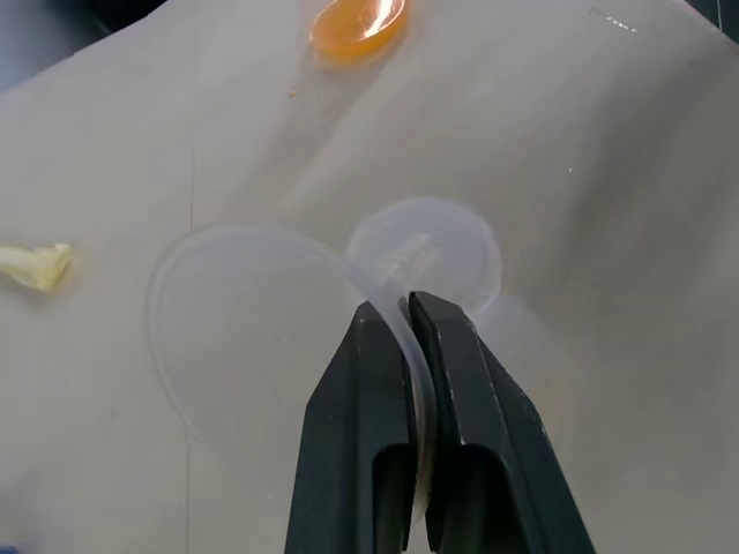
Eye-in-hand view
### I'd like to know which is nearer the camera: the surface at (413, 332) or the surface at (337, 38). Use a full sentence.
Weighing the surface at (413, 332) against the surface at (337, 38) for camera distance, the nearer is the surface at (413, 332).

### How far would I have to move to get from the surface at (358, 39) to the surface at (389, 81) in a straight line, in millimeters? Use a full sentence.
The distance separating the surface at (358, 39) and the surface at (389, 81) is roughly 70 mm.

### camera to the surface at (640, 31) distance pls
I need it in millimeters. Use a full sentence.
From the lens, the surface at (640, 31) is about 315 mm away.

### How much is the distance from the surface at (640, 31) to the surface at (356, 91), in millimeters? Use a full sentence.
As the crow flies, the surface at (640, 31) to the surface at (356, 91) is 218 mm.

### What's the range from the camera to the surface at (389, 81), in millimeters? Use a full sentence.
From the viewpoint of this photo, the surface at (389, 81) is 387 mm away.

### Depth reading at the surface at (356, 91), in millimeters? Use a full sentence.
The distance between the lens and the surface at (356, 91) is 396 mm.

### what is distance between the surface at (434, 45) and the surface at (413, 332)
I need it in millimeters. Use a full sentence.
The distance separating the surface at (434, 45) and the surface at (413, 332) is roughly 378 mm.

### What's the camera's distance to the surface at (358, 39), in millimeters? Use a full sentence.
The estimated depth of the surface at (358, 39) from the camera is 421 mm.

